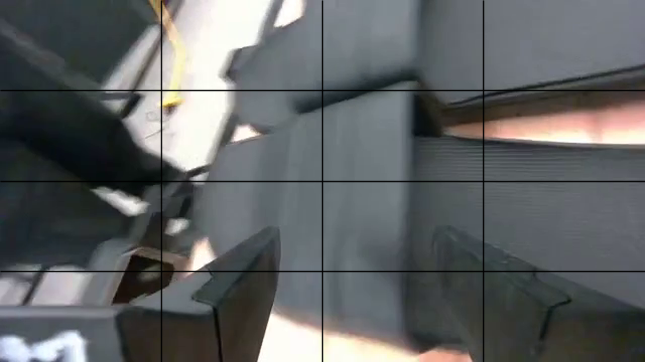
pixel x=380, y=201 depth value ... 11.9 centimeters.
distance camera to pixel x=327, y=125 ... 14.7 centimeters.
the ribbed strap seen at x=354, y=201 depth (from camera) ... 12.6 centimeters.
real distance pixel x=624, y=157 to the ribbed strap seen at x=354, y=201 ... 10.7 centimeters.
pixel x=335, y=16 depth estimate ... 17.1 centimeters.
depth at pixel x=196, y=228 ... 23.1 centimeters.
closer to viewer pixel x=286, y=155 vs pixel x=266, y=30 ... Pixel x=286, y=155.
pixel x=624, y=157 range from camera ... 12.6 centimeters.
